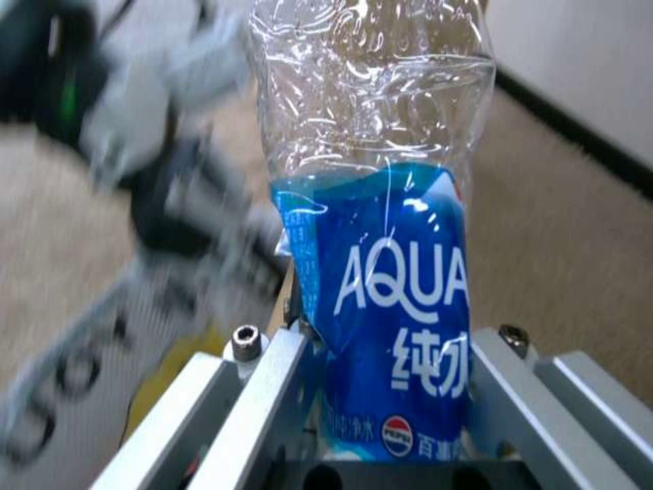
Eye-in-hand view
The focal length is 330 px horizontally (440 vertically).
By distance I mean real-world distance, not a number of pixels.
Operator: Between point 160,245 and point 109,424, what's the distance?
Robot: 88 mm
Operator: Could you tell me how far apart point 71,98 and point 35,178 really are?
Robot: 867 mm
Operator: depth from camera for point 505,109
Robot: 988 mm
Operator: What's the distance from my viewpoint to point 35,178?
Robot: 794 mm
